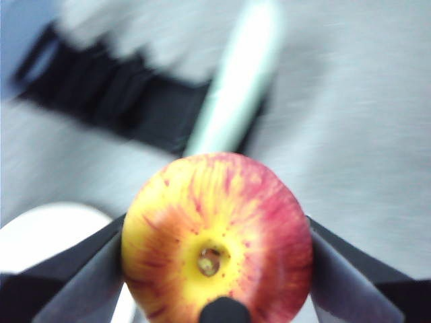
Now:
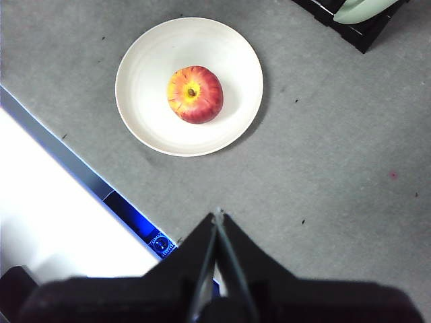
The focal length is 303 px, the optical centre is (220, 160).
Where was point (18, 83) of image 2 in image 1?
out of view
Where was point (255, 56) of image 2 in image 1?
hidden
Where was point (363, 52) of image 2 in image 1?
hidden
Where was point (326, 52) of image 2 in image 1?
hidden
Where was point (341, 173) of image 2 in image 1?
out of view
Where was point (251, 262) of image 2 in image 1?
on the gripper
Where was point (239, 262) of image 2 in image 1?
on the gripper
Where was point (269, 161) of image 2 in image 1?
out of view
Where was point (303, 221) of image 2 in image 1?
out of view
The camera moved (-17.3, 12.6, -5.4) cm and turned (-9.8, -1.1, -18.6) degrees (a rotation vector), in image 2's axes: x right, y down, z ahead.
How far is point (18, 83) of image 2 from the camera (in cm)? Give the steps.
In image 1: out of view, so can't triangulate
Depth by eye ≈ 44.6 cm
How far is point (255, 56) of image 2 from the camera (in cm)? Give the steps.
In image 1: hidden, so can't triangulate
Depth by eye ≈ 41.6 cm
